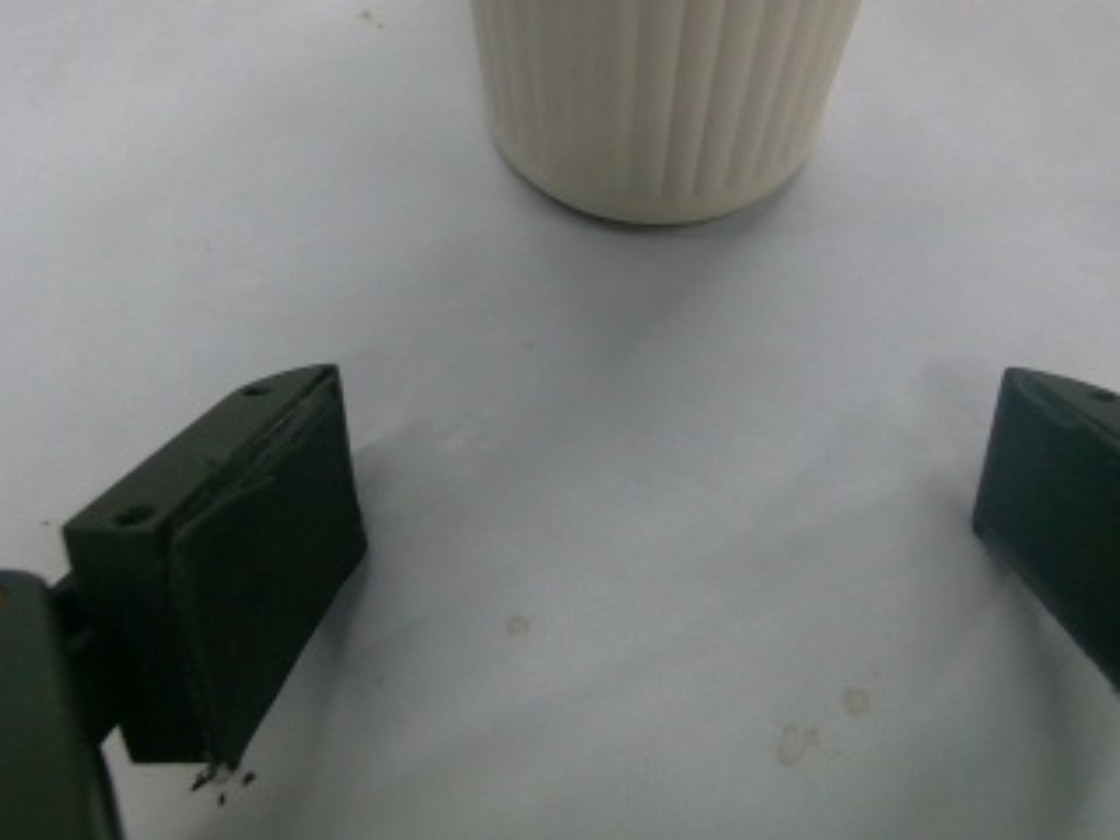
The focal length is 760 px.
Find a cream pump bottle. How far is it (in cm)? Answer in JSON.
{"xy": [666, 92], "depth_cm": 10.0}
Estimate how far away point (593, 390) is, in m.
0.111
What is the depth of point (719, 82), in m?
0.099
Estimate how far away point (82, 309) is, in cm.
11.4
